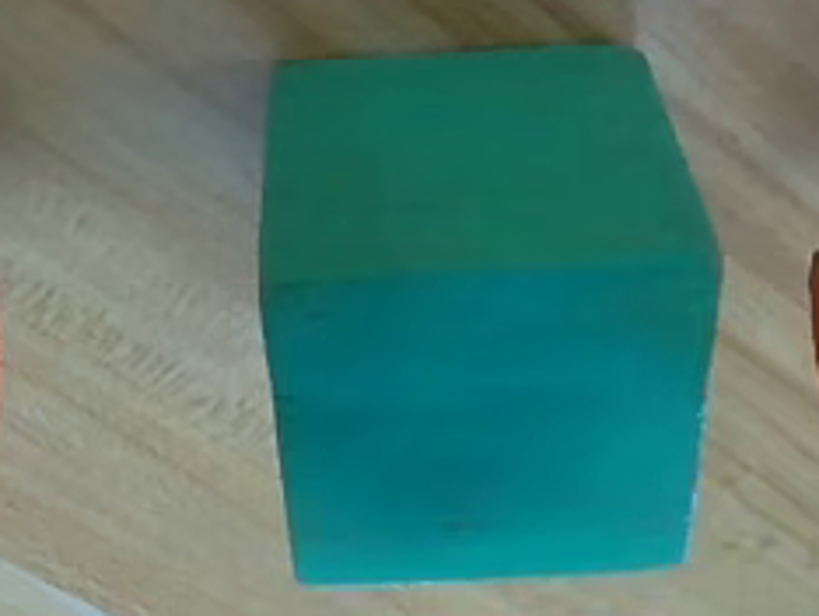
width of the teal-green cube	39 millimetres.
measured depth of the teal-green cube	120 millimetres.
